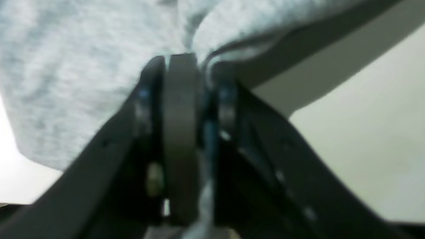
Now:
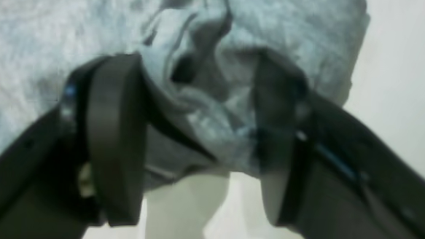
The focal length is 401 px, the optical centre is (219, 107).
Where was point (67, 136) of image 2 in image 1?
on the gripper
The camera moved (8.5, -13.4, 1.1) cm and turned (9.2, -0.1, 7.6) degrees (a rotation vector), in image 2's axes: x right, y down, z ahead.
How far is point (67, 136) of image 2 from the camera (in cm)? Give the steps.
Same point in image 1: it moves with the camera, so can't triangulate
Depth by eye ~ 8.2 cm
